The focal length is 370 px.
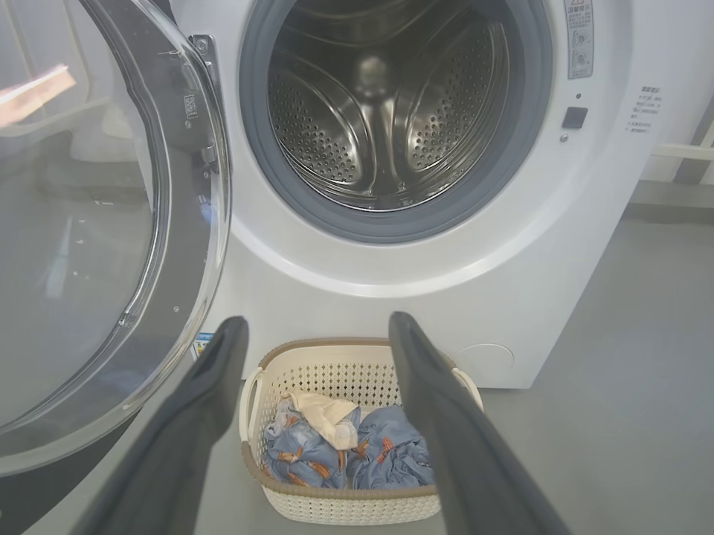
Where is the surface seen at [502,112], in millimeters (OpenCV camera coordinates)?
(162, -174, 423)

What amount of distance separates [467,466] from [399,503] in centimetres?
40.5

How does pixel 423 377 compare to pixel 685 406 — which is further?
pixel 685 406

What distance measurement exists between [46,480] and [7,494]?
2.9 cm

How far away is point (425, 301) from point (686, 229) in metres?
1.25

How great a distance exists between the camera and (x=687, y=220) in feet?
4.25

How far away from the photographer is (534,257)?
0.49 m

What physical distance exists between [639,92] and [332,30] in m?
0.43

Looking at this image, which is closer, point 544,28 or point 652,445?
point 544,28

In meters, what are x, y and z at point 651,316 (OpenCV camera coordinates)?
(0.656, 0.111, 0.867)

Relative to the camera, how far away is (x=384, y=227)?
485mm

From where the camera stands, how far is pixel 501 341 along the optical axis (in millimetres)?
577

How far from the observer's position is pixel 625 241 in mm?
1174

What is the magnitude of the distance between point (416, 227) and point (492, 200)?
95mm

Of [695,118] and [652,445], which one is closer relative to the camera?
[652,445]

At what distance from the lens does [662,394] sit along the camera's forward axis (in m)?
0.68

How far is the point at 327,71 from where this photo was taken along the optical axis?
635mm

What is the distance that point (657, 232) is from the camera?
4.067ft

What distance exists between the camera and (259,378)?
1.624ft

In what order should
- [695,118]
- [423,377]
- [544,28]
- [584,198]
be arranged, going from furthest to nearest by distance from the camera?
[695,118]
[584,198]
[544,28]
[423,377]

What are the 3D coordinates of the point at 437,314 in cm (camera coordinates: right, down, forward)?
(11.3, 6.9, 54.5)

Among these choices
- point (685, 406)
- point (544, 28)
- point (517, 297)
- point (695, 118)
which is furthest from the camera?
point (695, 118)

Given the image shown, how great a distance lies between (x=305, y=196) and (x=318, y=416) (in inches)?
11.41
